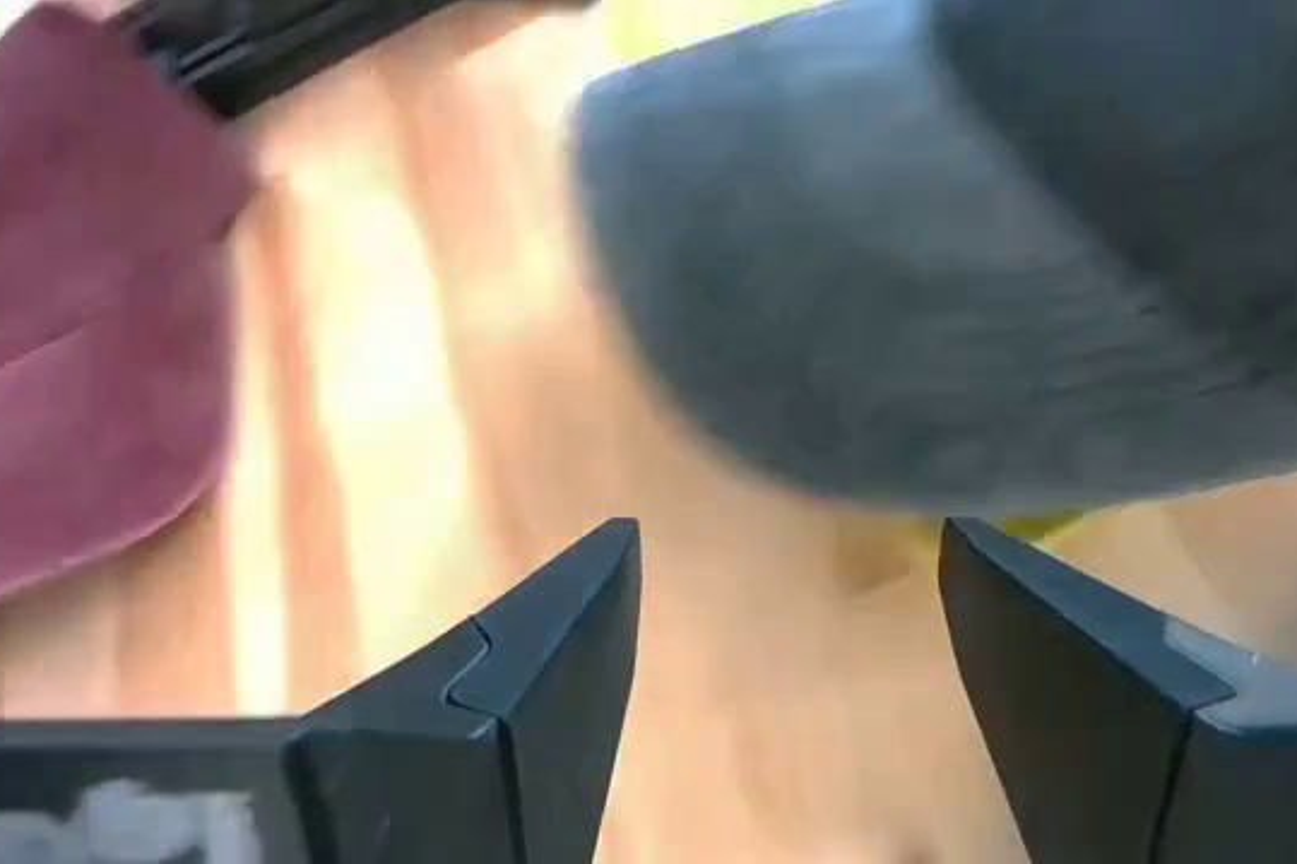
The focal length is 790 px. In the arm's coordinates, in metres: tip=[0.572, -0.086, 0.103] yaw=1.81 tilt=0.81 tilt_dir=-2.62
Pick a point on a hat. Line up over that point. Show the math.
Hat: at (107, 179)
Going straight down, the gripper lands at: (887, 660)
Offset right in the image: about -0.248 m
Offset up in the image: about 0.160 m
Image right, in the arm's axes = (cos(yaw), sin(yaw)) = (cos(1.81), sin(1.81)) = (-0.237, 0.972)
Image up, in the arm's axes = (-sin(yaw), cos(yaw)) = (-0.972, -0.237)
Move = offset right * image right + offset up * image up = -0.248 * (-0.237, 0.972) + 0.160 * (-0.972, -0.237) = (-0.097, -0.279) m
Goal = tip + move = (0.572, -0.086) + (-0.097, -0.279) = (0.475, -0.365) m
Length of the move = sqrt((-0.097)^2 + (-0.279)^2) = 0.295 m
Lined up before moving (within 0.02 m)? 0.295 >= 0.02, so no
